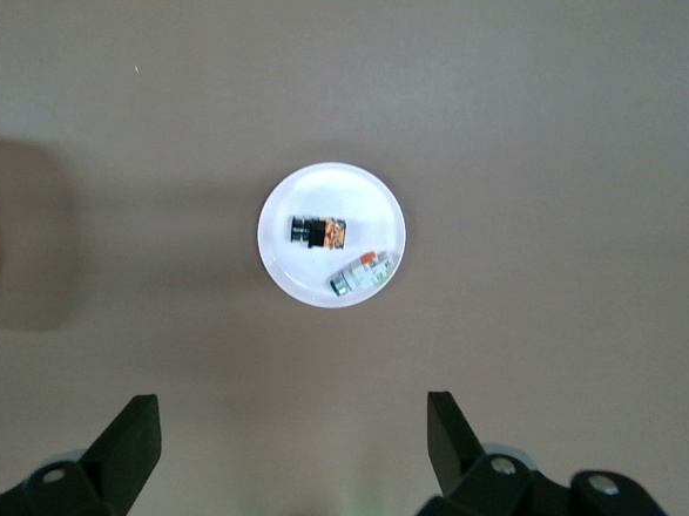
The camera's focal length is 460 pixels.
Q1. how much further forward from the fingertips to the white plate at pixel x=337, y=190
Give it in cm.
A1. 41.3 centimeters

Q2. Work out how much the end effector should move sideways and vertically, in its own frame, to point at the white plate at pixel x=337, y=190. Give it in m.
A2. Right: 0.032 meters, up: 0.069 meters

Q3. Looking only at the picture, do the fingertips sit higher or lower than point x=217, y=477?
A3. Higher

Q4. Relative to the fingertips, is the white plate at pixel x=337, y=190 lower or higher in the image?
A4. Higher

